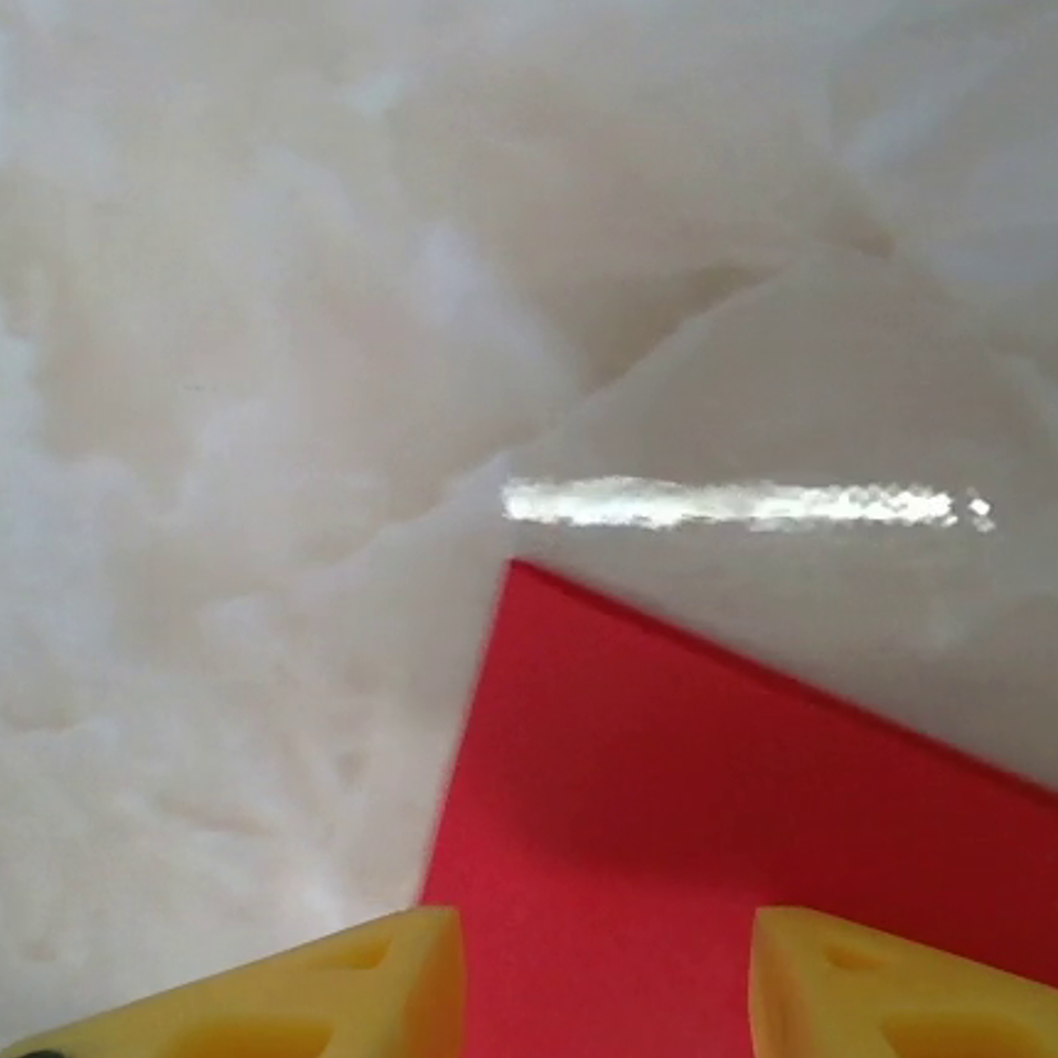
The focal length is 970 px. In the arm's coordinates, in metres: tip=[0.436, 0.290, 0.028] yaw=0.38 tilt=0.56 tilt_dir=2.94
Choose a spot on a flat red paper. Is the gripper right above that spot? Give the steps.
Flat red paper: at (800, 825)
Where the gripper would land: (665, 895)
Gap right in the picture ≈ 0.014 m
Gap up in the picture ≈ 0.012 m
Picture right, in the arm's axes = (cos(yaw), sin(yaw)) = (cos(0.38), sin(0.38)) = (0.929, 0.371)
Picture up, in the arm's axes = (-sin(yaw), cos(yaw)) = (-0.371, 0.929)
Move = gap right × picture right + gap up × picture up = 0.014 × (0.929, 0.371) + 0.012 × (-0.371, 0.929) = (0.009, 0.016) m
Target = tip + move = (0.436, 0.290) + (0.009, 0.016) = (0.445, 0.306) m
Length of the move = √(0.009² + 0.016²) = 0.018 m
Lined up (within 0.02 m)? 0.018 < 0.02, so yes
